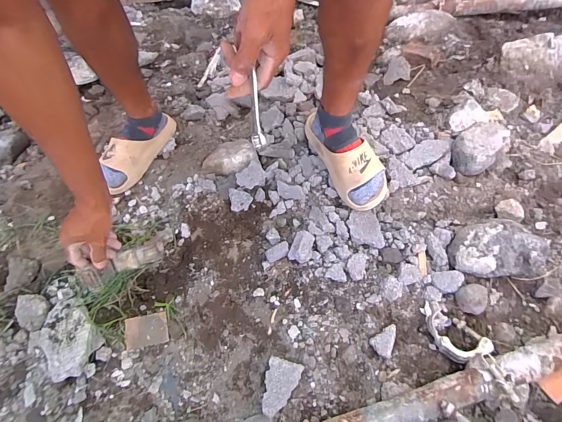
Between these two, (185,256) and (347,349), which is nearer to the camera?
(347,349)

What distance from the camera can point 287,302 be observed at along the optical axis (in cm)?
65.1

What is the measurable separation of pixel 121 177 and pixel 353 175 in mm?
538

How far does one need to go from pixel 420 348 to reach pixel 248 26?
0.594m

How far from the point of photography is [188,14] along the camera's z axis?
1400 mm

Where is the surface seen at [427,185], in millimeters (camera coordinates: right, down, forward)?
(336, -58, 760)

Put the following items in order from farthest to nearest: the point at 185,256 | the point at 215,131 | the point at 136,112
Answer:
1. the point at 215,131
2. the point at 136,112
3. the point at 185,256

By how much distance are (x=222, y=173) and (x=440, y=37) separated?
0.822 meters

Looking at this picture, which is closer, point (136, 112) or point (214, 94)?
point (136, 112)

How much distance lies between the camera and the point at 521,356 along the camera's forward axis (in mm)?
553

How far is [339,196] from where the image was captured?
0.742 meters

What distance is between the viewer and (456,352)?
0.572 meters

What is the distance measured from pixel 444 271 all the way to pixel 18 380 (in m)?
0.820

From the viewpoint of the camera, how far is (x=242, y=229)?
71.4cm

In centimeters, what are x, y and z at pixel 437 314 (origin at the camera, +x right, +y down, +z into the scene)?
(29.7, 19.6, 62.9)

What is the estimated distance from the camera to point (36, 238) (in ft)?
2.374

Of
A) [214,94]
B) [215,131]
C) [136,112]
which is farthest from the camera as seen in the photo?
[214,94]

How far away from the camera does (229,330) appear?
0.638 metres

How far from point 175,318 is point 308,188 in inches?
15.32

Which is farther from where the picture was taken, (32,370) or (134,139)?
(134,139)

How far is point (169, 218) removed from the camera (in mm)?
741

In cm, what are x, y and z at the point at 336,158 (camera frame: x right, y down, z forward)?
(12.1, -11.3, 71.6)

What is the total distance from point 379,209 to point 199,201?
405 millimetres
